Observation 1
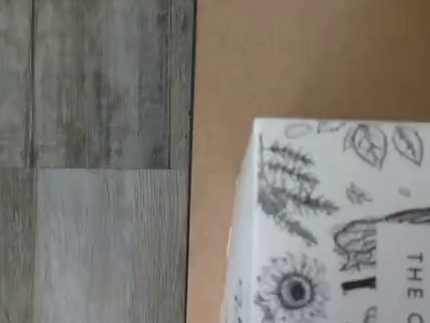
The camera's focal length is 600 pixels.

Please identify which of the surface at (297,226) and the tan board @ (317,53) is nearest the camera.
I'd say the surface at (297,226).
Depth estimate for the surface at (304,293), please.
About 119 millimetres.
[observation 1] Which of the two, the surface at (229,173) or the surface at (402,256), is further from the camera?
The surface at (229,173) is further.
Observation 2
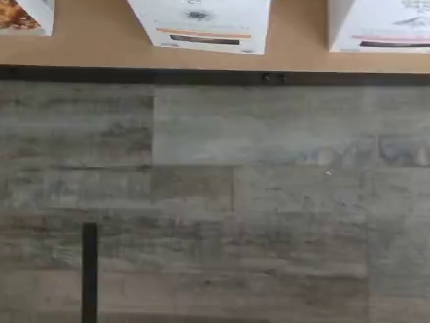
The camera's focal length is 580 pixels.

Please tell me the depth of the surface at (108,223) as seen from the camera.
About 686 millimetres.
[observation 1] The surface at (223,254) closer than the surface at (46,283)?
yes
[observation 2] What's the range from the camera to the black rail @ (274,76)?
648 millimetres from the camera.
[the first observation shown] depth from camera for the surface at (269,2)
Depth: 315 millimetres.
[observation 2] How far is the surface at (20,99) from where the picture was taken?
I'd estimate 709 millimetres.
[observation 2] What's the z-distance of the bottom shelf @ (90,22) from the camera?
Looks like 637 millimetres.
